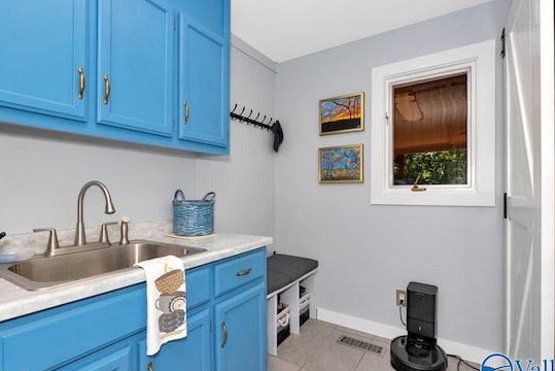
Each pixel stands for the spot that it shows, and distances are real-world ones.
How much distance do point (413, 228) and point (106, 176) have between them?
2.17 m

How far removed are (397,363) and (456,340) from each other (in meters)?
0.53

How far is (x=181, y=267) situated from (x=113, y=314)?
0.27 meters

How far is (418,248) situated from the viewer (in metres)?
2.25

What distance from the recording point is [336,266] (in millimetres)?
2607

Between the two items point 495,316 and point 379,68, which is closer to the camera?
point 495,316

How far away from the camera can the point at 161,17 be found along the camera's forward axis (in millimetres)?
1479

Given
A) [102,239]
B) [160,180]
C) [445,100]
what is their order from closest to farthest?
[102,239] < [160,180] < [445,100]

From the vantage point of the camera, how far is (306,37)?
8.12 ft

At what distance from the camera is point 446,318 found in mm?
2150

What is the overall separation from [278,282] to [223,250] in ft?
2.77

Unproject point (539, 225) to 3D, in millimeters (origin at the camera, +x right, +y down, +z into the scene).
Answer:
(962, 145, 1063)

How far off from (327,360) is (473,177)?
1.67m

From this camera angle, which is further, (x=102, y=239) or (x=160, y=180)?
(x=160, y=180)

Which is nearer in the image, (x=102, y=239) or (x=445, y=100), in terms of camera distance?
(x=102, y=239)

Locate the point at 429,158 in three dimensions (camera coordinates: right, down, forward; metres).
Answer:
(1.21, -0.22, 2.28)

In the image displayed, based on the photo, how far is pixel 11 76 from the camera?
99 cm

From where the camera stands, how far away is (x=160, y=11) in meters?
1.47

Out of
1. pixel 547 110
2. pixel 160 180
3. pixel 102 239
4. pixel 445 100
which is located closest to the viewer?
pixel 547 110

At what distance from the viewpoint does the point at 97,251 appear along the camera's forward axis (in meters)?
1.44

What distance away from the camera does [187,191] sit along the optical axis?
206 centimetres

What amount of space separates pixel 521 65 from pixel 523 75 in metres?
0.08

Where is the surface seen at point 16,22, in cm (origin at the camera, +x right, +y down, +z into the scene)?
(-93, -58, 100)
